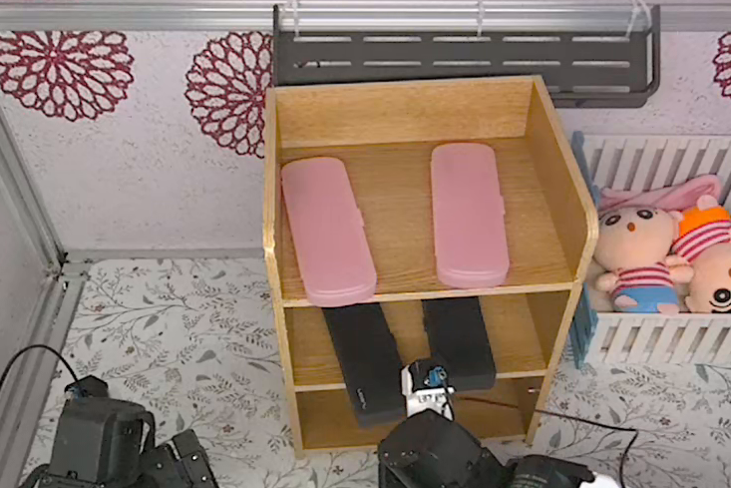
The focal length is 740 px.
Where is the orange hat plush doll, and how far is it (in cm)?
(710, 255), 106.1 cm
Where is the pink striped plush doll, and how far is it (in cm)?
(636, 233), 105.1 cm
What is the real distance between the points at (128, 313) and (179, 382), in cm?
17.0
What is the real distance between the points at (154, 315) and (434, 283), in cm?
56.4
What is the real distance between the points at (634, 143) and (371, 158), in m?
0.458
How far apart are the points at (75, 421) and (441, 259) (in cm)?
39.2
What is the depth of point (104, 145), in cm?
111.8
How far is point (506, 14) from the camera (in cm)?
94.3
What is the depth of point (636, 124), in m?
1.113
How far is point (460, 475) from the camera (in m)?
0.588
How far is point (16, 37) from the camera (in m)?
0.985
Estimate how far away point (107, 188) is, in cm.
117.1
